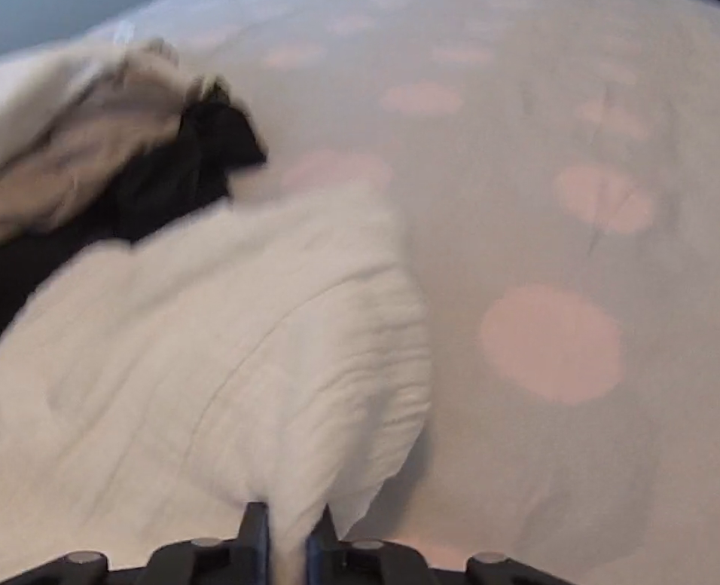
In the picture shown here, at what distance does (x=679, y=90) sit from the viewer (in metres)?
0.527

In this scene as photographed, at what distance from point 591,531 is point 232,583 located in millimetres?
156

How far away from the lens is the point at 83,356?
0.189 metres

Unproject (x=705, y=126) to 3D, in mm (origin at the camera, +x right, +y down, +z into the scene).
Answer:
(335, -172, 460)

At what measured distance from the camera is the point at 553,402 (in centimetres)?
23.2

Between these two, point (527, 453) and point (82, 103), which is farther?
point (82, 103)

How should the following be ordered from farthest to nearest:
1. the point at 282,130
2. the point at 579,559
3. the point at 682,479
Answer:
the point at 282,130
the point at 682,479
the point at 579,559

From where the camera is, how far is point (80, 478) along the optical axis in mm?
157

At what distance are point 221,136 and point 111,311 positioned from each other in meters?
0.185

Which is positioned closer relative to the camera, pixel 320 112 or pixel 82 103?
pixel 82 103

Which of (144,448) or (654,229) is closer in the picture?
(144,448)

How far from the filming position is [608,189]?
0.359m

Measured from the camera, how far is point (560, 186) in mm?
359

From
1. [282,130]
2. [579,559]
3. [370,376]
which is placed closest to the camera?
[370,376]

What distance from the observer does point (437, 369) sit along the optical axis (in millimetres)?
246

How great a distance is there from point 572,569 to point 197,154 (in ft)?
0.946

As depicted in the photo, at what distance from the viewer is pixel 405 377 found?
154 mm

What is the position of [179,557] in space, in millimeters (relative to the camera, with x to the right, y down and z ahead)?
(-29, 43, 82)

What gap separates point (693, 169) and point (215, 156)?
14.08 inches

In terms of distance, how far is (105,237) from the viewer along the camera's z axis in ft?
0.981

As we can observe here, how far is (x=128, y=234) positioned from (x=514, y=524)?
0.246 meters

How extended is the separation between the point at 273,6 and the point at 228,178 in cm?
55.6

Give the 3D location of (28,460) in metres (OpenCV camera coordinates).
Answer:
(-0.113, 0.055, 0.164)
